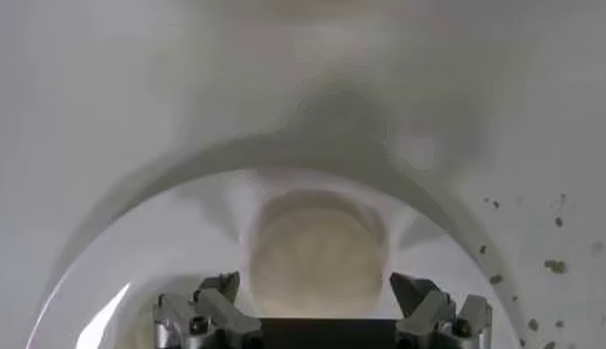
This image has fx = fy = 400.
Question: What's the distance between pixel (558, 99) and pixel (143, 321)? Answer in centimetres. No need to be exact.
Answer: About 30 cm.

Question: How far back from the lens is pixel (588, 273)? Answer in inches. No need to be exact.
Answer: Around 10 in.

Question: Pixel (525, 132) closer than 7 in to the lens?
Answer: no

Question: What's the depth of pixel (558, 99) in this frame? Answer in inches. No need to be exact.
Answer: Around 10 in.

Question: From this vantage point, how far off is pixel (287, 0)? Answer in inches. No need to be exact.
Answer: Close to 10 in.

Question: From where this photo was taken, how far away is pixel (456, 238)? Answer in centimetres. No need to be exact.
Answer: Approximately 26 cm.

